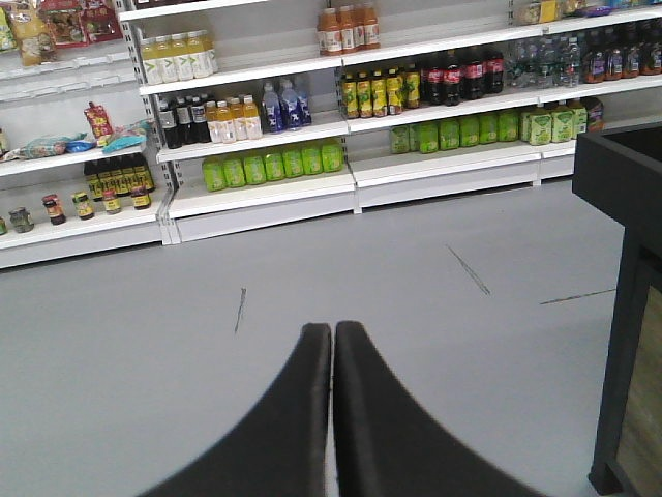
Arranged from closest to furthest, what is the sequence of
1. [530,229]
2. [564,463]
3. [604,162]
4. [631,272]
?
[604,162] < [631,272] < [564,463] < [530,229]

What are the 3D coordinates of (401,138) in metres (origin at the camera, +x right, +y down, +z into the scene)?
(0.379, -0.493, 2.682)

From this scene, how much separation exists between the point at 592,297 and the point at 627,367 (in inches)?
32.28

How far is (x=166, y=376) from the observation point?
1.587 meters

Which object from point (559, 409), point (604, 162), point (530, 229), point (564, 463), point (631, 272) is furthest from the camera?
point (530, 229)

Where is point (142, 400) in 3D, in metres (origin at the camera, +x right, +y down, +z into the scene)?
(-0.543, 0.488, 1.503)

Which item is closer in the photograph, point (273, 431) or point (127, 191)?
point (273, 431)

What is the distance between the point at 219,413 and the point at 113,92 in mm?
1805

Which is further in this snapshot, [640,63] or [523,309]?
[640,63]

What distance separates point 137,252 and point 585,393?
194.4 cm

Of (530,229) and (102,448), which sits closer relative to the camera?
(102,448)

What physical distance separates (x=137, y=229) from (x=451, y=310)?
151.6cm

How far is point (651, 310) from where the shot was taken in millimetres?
820

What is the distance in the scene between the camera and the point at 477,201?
2442mm

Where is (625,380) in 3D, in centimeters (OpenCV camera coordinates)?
(52.6, 26.3, 92.0)

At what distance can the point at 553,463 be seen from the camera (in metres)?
1.141

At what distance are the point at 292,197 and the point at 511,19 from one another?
139.7 centimetres

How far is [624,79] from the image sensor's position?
242.8cm

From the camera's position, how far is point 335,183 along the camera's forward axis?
2464mm

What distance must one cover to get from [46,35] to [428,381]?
88.60 inches

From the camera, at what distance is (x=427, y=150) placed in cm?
264.5

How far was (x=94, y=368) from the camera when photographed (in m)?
1.671

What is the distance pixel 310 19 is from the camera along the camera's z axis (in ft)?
8.166
